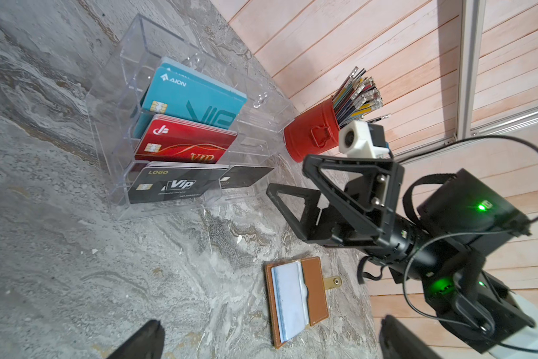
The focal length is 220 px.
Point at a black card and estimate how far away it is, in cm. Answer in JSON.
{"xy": [161, 183], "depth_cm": 19.1}
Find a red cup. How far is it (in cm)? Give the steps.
Pixel: (312, 134)
Edges: (285, 144), (336, 120)
Span in the image = √((336 - 285)² + (144 - 120)²) = 56 px
Actual span ≈ 11.2 cm
Depth = focal length · actual span / span in the image = 220 · 11.2 / 56 = 44.0 cm
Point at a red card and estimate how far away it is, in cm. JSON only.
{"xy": [176, 140], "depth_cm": 18.0}
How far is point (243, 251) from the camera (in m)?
0.298
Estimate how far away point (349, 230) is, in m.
0.239
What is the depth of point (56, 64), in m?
0.178
